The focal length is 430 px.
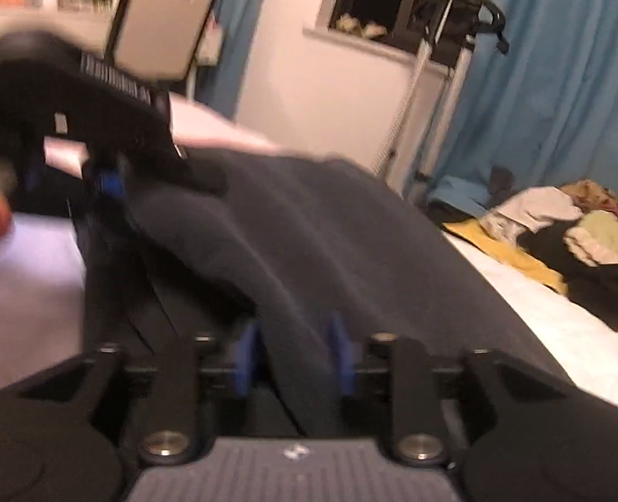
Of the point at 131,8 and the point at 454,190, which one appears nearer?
the point at 131,8

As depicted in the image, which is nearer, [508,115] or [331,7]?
[508,115]

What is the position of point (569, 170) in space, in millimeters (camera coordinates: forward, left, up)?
(1245, -880, 252)

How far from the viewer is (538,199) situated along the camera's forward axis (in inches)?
42.05

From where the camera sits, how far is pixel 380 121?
160.3cm

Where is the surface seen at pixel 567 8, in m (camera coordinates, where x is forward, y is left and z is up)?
(1.083, -0.879, 0.783)

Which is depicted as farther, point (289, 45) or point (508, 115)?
point (289, 45)

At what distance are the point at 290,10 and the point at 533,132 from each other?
113.8cm

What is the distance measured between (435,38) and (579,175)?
67.3cm

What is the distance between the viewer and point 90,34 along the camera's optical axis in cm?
116.5

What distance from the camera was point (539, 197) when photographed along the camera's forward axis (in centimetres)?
107.4

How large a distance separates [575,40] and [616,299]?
0.876 meters

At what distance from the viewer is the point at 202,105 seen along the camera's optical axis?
188.6 centimetres

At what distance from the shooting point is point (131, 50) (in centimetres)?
108.7

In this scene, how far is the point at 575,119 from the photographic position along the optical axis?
1194mm

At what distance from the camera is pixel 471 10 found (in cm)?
102.8

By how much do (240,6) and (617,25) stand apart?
1.532 meters
